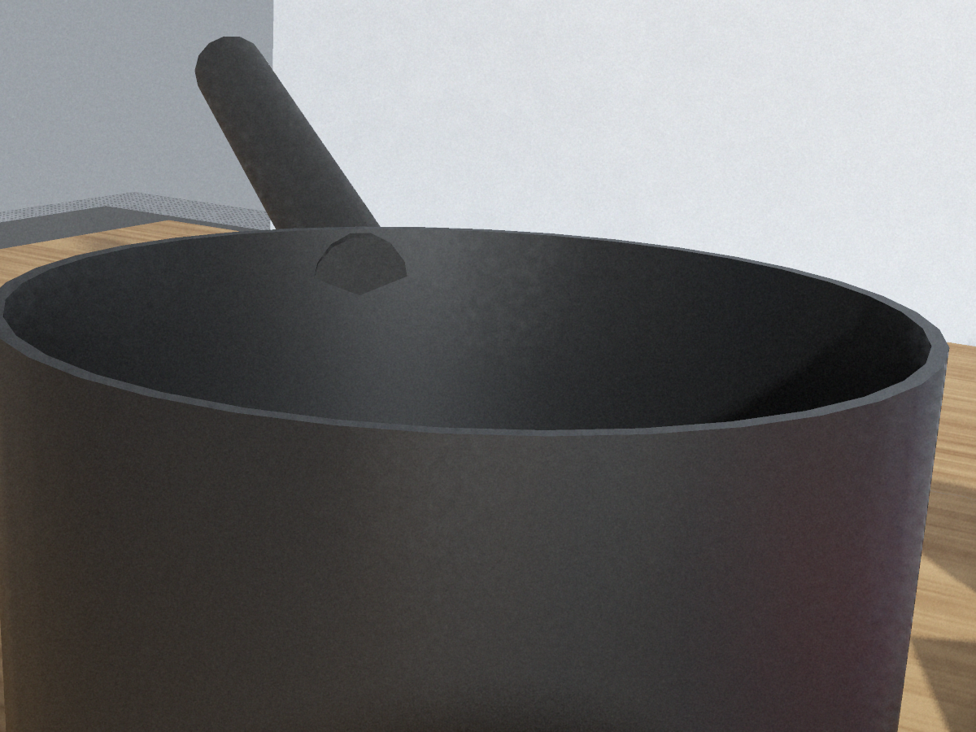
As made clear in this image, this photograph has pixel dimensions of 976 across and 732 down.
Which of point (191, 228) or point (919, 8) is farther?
point (191, 228)

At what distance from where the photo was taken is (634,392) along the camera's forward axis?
1.336 feet

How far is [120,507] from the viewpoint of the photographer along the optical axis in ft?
0.878

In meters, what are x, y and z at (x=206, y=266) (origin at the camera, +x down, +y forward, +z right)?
(-0.021, 0.388, -0.060)

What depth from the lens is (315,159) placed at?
1.478ft

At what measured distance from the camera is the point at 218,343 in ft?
1.290

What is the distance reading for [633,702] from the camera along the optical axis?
0.860ft

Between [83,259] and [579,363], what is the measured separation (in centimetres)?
11.6

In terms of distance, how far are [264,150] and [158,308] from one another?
0.097 meters

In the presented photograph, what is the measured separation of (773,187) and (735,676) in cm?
65.3

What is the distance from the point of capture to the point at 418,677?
25.7 centimetres

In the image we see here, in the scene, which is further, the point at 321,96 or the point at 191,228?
the point at 321,96

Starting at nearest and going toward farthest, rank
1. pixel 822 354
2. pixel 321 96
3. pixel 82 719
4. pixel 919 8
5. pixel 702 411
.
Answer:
1. pixel 82 719
2. pixel 822 354
3. pixel 702 411
4. pixel 919 8
5. pixel 321 96

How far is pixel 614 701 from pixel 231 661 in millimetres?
56

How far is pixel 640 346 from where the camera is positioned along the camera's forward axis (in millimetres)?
405

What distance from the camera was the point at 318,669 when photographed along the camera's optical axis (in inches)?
10.19

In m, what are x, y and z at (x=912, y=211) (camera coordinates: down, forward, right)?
(-0.074, 0.865, 0.202)
